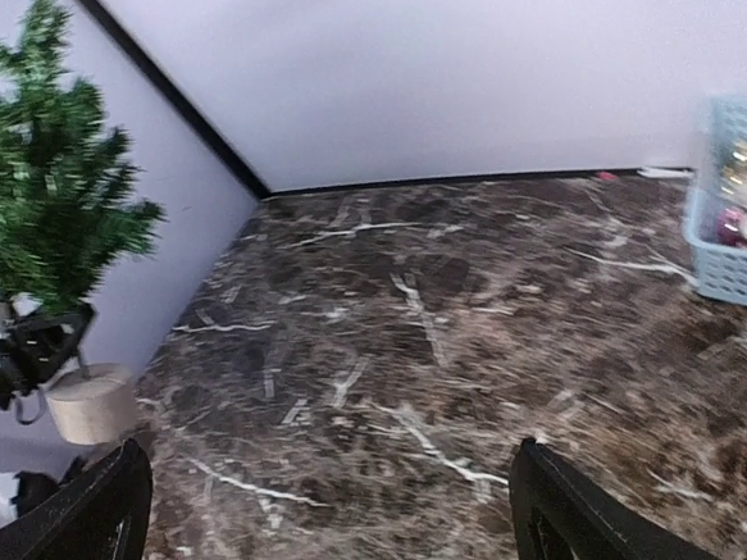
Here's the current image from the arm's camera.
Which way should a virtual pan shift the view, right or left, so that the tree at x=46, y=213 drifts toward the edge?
right
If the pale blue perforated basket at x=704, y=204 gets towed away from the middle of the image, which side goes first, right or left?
right
